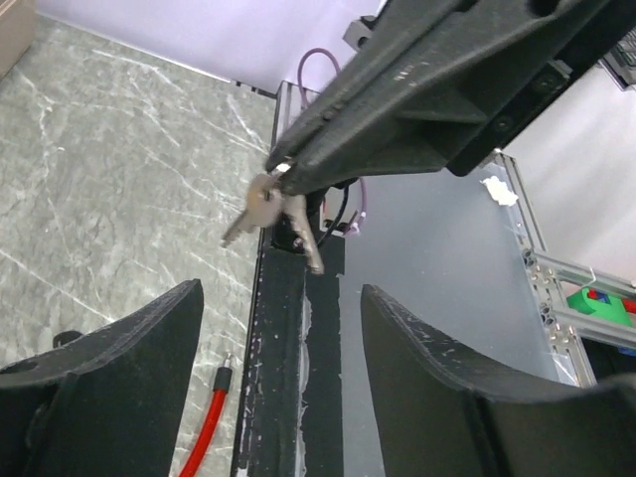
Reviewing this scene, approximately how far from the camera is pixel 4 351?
0.396 meters

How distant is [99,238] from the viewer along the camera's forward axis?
0.499 m

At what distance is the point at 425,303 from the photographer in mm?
656

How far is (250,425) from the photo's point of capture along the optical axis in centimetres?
45.3

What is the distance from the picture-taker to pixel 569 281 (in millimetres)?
839

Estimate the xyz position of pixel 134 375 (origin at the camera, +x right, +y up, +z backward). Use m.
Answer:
(-0.035, -0.026, -0.081)

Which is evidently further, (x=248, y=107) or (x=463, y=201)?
(x=463, y=201)

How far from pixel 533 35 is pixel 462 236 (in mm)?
688

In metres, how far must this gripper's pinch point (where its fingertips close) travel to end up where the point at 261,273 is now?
0.421

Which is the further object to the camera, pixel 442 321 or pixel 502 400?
pixel 442 321

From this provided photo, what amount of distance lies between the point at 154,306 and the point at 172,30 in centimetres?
76.2

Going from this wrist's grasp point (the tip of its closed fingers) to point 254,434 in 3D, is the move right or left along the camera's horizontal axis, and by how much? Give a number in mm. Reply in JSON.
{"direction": "left", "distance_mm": 54}

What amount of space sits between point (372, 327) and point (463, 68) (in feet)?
0.239

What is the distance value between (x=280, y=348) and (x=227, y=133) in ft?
1.184

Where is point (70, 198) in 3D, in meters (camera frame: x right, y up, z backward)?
(-0.305, 0.050, -0.512)

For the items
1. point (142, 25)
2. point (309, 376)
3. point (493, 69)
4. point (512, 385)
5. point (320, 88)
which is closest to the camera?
point (512, 385)

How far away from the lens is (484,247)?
2.599 feet

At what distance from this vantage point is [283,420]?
1.545 feet

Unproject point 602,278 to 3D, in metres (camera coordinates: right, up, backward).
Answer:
(0.559, -0.079, -0.863)

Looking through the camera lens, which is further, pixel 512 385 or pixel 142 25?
pixel 142 25

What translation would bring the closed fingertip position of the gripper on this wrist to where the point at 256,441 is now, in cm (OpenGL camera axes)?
(-5.2, -19.6, -29.9)

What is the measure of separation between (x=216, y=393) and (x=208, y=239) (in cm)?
20.1

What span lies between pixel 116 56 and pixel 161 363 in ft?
2.406

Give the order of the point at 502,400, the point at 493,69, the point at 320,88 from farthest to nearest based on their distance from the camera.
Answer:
the point at 320,88 → the point at 493,69 → the point at 502,400

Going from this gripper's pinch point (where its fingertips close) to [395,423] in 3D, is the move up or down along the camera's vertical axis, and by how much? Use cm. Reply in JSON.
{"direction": "down", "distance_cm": 1.9}

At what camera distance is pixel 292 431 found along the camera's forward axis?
467 millimetres

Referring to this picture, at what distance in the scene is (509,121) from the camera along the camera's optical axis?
0.507ft
